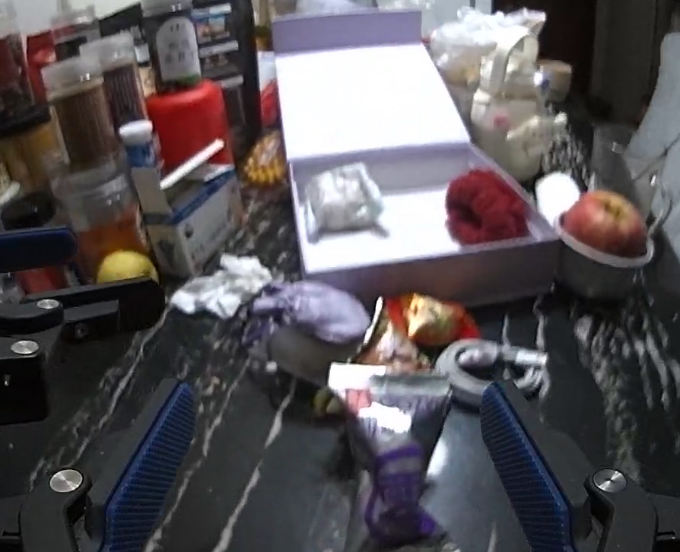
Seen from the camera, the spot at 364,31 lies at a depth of 61.7 cm.
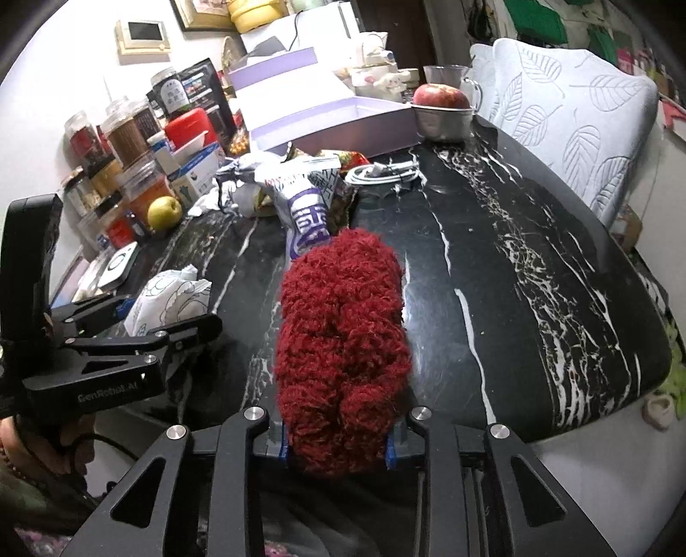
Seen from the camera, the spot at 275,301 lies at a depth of 18.7 cm.
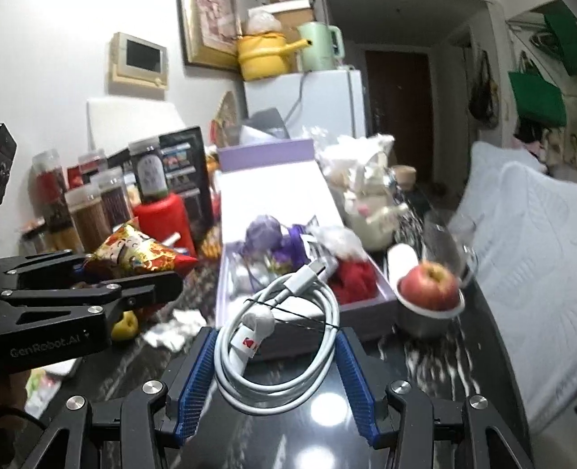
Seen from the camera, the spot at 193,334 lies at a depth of 34.3 cm.
